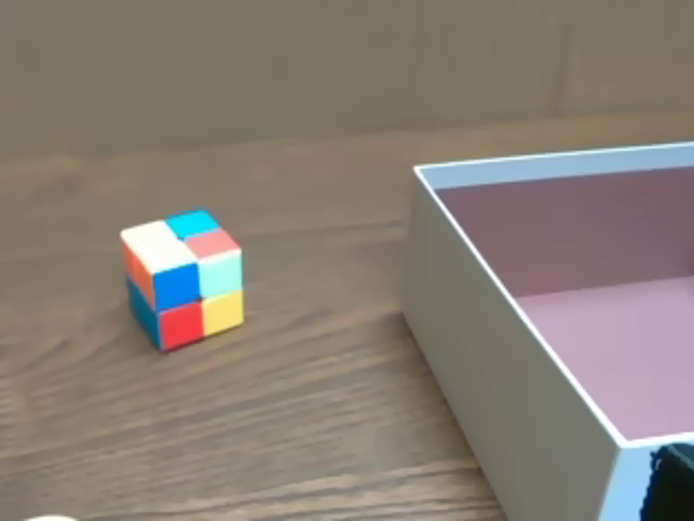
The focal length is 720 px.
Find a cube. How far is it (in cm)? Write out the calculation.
Location: (180, 251)
Edges: (169, 219), (202, 338)
Apparent size = √((202 − 169)² + (338 − 219)²) = 123 px
Real size ≈ 6.7 cm
Depth = focal length × real size ÷ apparent size = 720 × 6.7 ÷ 123 = 39.2 cm
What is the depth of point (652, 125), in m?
0.654
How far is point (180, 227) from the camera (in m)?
0.390
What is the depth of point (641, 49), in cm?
65.7
